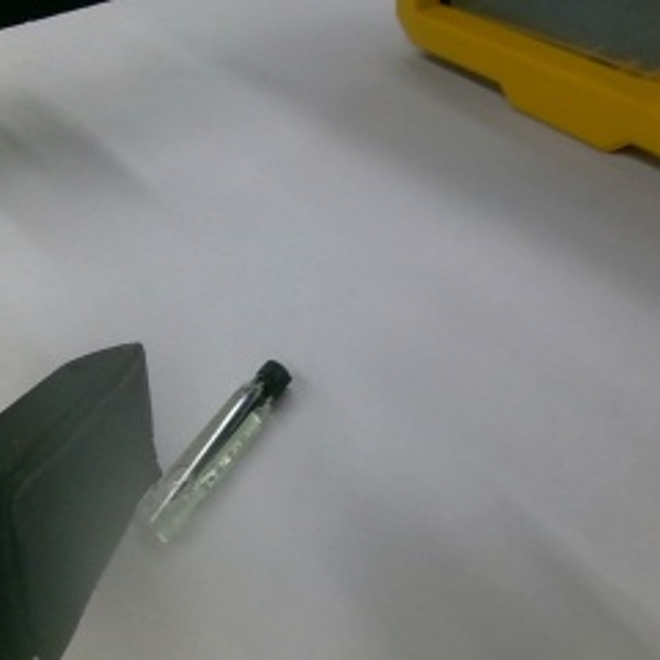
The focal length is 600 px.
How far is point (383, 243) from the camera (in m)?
0.20
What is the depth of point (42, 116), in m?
0.28
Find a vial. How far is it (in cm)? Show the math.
Location: (218, 446)
Opposite edges: (149, 527), (286, 369)
Size in pixels = sqrt((286 - 149)^2 + (527 - 369)^2) = 209 px
Actual size: about 5.0 cm
Distance from the camera = focal length * actual size / size in pixels = 600 * 5.0 / 209 = 14.4 cm
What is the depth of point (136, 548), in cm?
13.4
